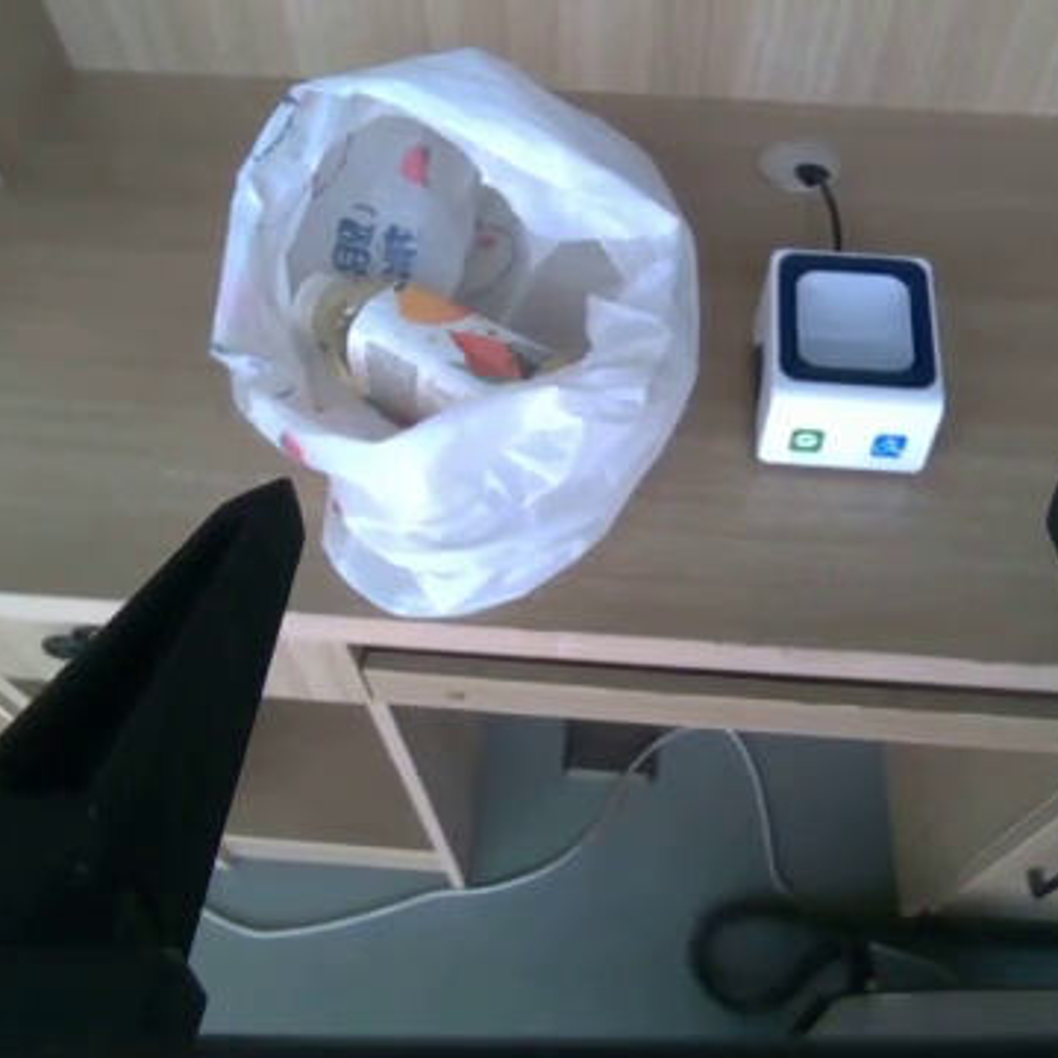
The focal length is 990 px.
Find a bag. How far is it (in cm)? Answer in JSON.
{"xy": [436, 177], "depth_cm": 60.8}
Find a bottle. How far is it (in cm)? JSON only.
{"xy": [421, 354], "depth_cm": 52.2}
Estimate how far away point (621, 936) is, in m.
1.088
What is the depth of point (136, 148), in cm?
72.1
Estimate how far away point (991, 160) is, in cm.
72.0
